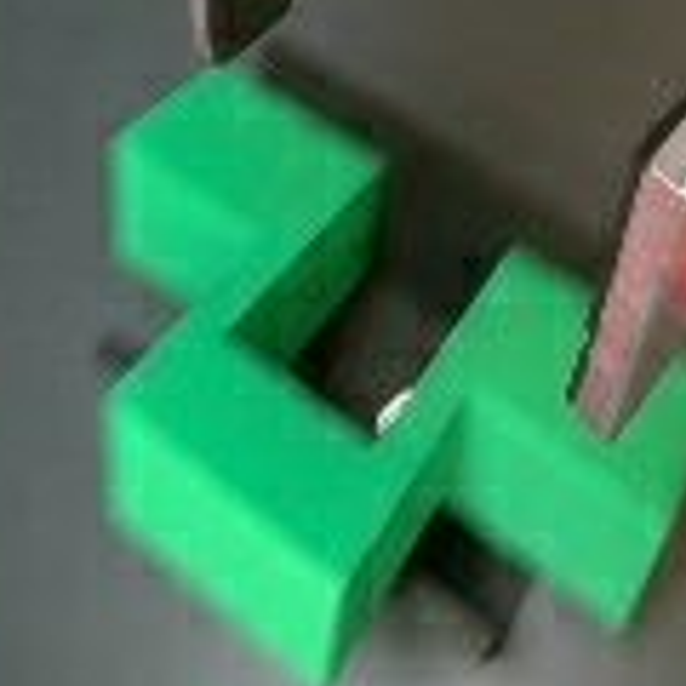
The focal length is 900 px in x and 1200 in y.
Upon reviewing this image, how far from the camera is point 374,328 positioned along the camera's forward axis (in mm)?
273

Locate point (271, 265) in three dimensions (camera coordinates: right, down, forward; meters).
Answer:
(-0.018, -0.014, 0.224)

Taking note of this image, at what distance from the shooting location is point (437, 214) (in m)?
0.252

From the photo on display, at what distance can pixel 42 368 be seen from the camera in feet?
1.003

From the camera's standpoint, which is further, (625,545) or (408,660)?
(408,660)

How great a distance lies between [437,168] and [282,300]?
5.2 centimetres

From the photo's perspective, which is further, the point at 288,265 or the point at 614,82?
the point at 614,82

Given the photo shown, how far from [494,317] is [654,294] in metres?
0.106

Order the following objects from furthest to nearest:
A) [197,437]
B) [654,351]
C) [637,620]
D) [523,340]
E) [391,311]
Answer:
1. [391,311]
2. [637,620]
3. [523,340]
4. [197,437]
5. [654,351]

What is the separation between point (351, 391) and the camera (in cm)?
27.1

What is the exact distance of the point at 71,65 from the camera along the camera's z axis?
0.325 metres

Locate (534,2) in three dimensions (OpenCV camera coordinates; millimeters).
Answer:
(61, -82, 286)

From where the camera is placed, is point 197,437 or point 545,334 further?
point 545,334

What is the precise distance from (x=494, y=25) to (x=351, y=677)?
15.9 centimetres

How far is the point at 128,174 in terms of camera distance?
248 mm

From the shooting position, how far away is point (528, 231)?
9.38 inches

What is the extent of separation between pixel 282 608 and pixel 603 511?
0.074m

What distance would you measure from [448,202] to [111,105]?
13.5 centimetres

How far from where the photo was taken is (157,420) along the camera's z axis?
0.626 feet

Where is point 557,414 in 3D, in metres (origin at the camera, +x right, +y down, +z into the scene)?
(0.050, 0.013, 0.209)

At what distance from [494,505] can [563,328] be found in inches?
1.50

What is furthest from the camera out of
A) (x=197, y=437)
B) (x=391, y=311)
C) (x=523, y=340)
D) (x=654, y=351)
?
(x=391, y=311)

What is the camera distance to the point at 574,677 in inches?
9.76
